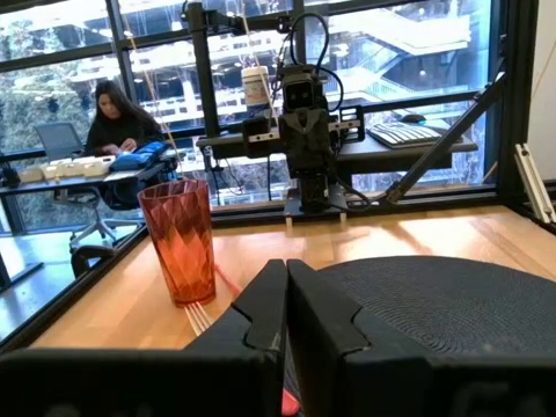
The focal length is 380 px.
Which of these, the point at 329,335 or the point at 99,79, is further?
the point at 99,79

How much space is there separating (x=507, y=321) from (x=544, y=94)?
263.7cm

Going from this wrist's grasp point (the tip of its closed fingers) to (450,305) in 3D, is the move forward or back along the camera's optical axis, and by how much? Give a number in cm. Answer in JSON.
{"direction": "forward", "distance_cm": 32.4}

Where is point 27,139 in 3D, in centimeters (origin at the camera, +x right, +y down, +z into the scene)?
(-242.0, -66.7, 343.1)

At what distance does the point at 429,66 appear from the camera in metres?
3.224

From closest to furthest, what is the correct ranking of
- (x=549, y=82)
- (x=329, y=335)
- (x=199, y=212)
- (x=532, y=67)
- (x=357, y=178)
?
(x=329, y=335) < (x=199, y=212) < (x=532, y=67) < (x=357, y=178) < (x=549, y=82)

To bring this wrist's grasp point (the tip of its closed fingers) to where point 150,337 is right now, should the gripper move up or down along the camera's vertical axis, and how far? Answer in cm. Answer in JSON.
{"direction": "down", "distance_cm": 13.5}

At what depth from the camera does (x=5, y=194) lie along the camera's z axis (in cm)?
204.1

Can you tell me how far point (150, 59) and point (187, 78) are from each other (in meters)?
0.368

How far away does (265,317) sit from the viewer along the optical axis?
0.225 feet

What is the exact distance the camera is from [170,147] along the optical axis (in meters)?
2.550

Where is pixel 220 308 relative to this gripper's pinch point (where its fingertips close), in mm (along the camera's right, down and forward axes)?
(-78, 111, 374)

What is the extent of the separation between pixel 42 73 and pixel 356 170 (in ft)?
11.447

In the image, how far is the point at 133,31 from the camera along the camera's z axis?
320.8 cm

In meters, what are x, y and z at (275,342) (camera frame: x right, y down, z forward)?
(-0.001, 0.022, 0.061)

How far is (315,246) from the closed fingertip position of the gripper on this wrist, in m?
0.543

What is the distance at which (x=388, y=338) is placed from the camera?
6.3 cm

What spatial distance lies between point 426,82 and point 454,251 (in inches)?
121.25

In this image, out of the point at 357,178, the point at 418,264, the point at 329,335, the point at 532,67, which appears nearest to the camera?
the point at 329,335

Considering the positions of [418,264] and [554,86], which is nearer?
[418,264]

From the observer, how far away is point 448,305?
1.425 feet

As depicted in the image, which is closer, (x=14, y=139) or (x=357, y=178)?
(x=357, y=178)

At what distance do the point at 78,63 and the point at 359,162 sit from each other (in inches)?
128.72

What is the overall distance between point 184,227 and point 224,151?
0.731 m

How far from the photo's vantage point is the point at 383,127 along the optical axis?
124.9 cm

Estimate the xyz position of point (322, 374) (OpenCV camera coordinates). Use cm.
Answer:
(0.8, 3.0, 6.9)

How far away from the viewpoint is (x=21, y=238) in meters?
3.534
